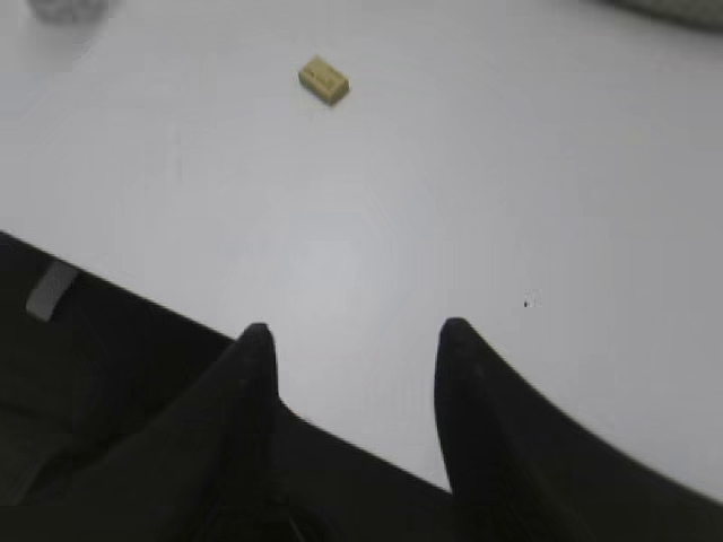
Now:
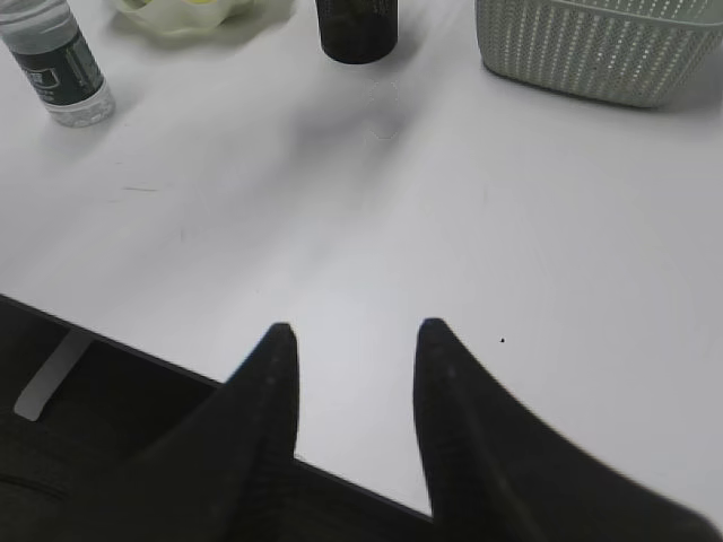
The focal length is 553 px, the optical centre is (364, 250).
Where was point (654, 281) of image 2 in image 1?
[693, 246]
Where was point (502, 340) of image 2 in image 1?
[526, 305]
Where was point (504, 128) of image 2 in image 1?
[544, 55]
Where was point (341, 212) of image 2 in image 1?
[357, 151]
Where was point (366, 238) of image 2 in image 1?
[383, 182]
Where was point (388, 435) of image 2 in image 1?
[398, 399]
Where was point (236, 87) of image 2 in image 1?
out of view
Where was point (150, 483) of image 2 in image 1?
on the gripper
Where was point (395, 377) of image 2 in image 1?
[408, 339]
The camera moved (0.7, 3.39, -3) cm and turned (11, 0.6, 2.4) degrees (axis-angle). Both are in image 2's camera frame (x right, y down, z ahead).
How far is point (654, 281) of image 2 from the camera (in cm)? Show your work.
Same point in image 1: (693, 246)
Lens distortion: small
Without the rotation = (693, 246) rotated by (-11, -0.6, -2.4) degrees = (692, 339)
Shift in y = 339 - 281 = 58 px
Pixels from centre = 339 - 250 = 89 px
Depth = (focal length × move down - pixels from centre × move ahead) / shift = (553 × 3.39 - 89 × (-3)) / 58 = (1874.67 - (-267)) / 58 = 2141.67 / 58 = 36.9 cm
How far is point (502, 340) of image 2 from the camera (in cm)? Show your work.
Same point in image 1: (526, 305)
Lens distortion: small
Without the rotation = (526, 305) rotated by (-11, -0.6, -2.4) degrees = (530, 408)
Shift in y = 408 - 340 = 68 px
Pixels from centre = 408 - 250 = 158 px
Depth = (focal length × move down - pixels from centre × move ahead) / shift = (553 × 3.39 - 158 × (-3)) / 68 = (1874.67 - (-474)) / 68 = 2348.67 / 68 = 34.5 cm
